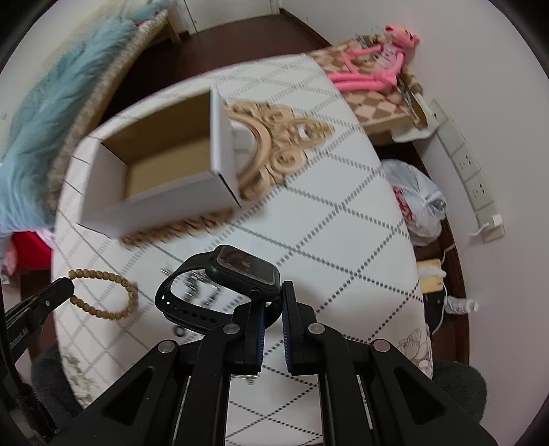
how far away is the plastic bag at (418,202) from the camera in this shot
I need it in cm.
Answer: Approximately 46.1 centimeters.
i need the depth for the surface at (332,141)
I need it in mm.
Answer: Approximately 228 millimeters.
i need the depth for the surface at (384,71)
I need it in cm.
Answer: Approximately 41.0 centimeters.
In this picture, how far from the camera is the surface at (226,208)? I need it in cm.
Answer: Approximately 21.5 centimeters.
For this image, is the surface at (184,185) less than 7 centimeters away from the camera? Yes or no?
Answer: No.
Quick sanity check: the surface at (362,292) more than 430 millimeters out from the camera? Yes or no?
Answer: No.
